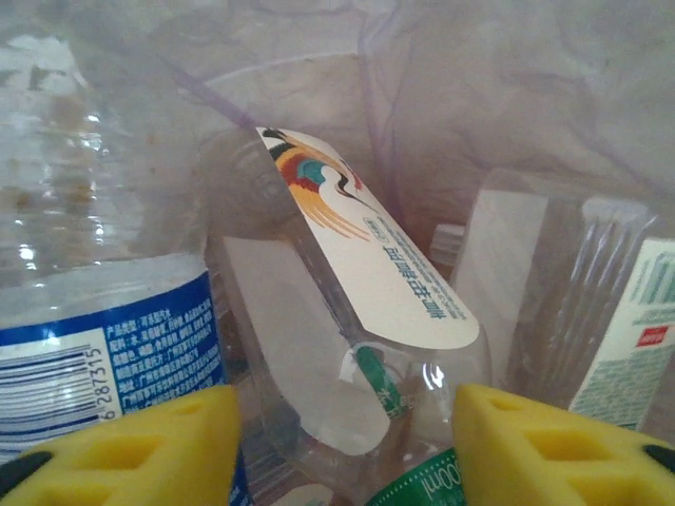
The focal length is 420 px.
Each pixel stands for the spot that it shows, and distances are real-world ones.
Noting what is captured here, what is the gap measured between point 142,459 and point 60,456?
0.039ft

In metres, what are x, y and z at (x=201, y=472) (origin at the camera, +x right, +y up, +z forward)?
(-0.026, -0.042, 0.078)

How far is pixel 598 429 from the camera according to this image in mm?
69

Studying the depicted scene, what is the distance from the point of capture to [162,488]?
61 millimetres

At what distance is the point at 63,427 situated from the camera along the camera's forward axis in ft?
0.29

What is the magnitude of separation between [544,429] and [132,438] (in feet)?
0.23

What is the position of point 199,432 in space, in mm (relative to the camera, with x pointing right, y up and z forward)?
(-25, -33, 75)

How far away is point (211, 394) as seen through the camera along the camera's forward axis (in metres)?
0.09

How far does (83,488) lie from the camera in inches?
2.25

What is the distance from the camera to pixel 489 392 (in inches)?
3.32

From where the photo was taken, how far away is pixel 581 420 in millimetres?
72

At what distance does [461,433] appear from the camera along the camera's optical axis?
0.09m

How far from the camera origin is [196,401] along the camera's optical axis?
81 millimetres

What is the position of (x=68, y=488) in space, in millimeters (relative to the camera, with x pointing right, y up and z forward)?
(-38, -33, 58)

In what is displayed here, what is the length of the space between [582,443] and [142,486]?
0.226 feet
